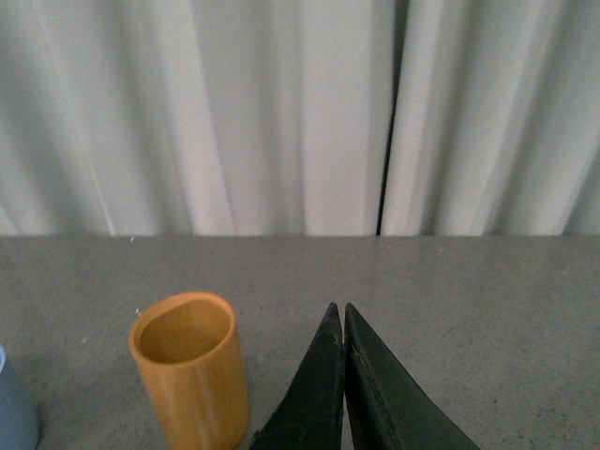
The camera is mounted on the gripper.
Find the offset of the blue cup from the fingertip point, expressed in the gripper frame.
You'd move 10 inches left, 9 inches down and 4 inches forward.
